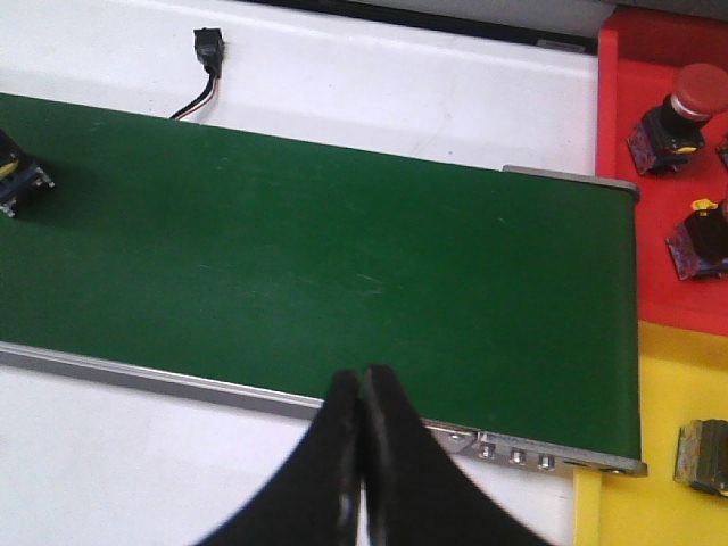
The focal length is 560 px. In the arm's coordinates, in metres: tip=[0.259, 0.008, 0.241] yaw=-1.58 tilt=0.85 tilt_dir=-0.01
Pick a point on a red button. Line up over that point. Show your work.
Red button: pixel (701, 84)
Spot straight below the gripper: (375, 495)
Error right in the picture ≈ 0.203 m
Error up in the picture ≈ 0.226 m
Picture right, in the arm's axes = (cos(yaw), sin(yaw)) = (cos(-1.58), sin(-1.58)) = (-0.009, -1.000)
Picture up, in the arm's axes = (-sin(yaw), cos(yaw)) = (1.000, -0.009)
Move = error right × picture right + error up × picture up = 0.203 × (-0.009, -1.000) + 0.226 × (1.000, -0.009) = (0.224, -0.205) m
New position = tip + move = (0.259, 0.008) + (0.224, -0.205) = (0.483, -0.197) m
Distance to move = √(0.224² + (-0.205)²) = 0.304 m
Already lined up (within 0.02 m)? 0.304 ≥ 0.02, so no
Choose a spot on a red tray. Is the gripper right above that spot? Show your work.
Red tray: pixel (645, 44)
Spot straight below the gripper: (375, 495)
Error right in the picture ≈ 0.215 m
Error up in the picture ≈ 0.321 m
Picture right, in the arm's axes = (cos(yaw), sin(yaw)) = (cos(-1.58), sin(-1.58)) = (-0.009, -1.000)
Picture up, in the arm's axes = (-sin(yaw), cos(yaw)) = (1.000, -0.009)
Move = error right × picture right + error up × picture up = 0.215 × (-0.009, -1.000) + 0.321 × (1.000, -0.009) = (0.319, -0.218) m
New position = tip + move = (0.259, 0.008) + (0.319, -0.218) = (0.578, -0.210) m
Distance to move = √(0.319² + (-0.218)²) = 0.386 m
Lined up (within 0.02 m)? 0.386 ≥ 0.02, so no
